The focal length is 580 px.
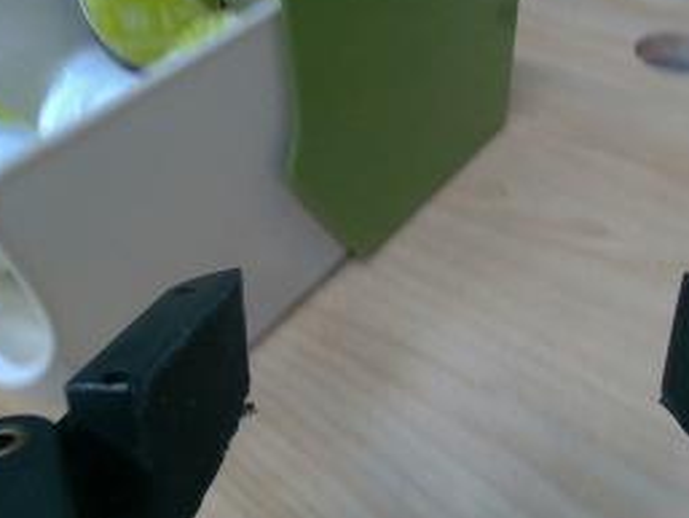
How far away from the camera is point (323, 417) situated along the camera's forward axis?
0.201 meters

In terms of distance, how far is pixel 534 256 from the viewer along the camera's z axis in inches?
9.43

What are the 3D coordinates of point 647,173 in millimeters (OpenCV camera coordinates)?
(145, -41, 267)

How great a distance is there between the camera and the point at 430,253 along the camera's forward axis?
0.812 feet

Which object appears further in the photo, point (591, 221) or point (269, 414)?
point (591, 221)

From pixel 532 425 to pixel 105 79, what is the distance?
0.195 meters

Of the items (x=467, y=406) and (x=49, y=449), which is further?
(x=467, y=406)

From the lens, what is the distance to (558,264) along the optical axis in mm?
235

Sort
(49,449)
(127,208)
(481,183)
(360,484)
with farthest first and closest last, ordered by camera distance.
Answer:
(481,183) → (360,484) → (127,208) → (49,449)

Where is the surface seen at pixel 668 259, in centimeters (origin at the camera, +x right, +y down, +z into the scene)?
(13.4, 0.0, 22.9)

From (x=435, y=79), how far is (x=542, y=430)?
139 millimetres

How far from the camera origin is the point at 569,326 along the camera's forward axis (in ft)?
0.698

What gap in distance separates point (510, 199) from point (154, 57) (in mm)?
160

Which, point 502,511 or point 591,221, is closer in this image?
point 502,511

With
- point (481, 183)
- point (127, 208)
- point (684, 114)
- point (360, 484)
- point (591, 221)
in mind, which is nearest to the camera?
point (127, 208)

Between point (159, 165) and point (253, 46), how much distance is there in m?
0.040

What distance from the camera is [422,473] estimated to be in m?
0.183

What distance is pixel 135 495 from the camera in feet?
0.220

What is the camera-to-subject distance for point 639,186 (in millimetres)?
261

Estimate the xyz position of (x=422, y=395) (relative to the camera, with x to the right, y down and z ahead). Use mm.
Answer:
(28, 48, 201)

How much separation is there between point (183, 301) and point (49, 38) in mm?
210

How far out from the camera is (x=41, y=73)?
0.823 ft

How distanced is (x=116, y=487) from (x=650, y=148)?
0.941ft
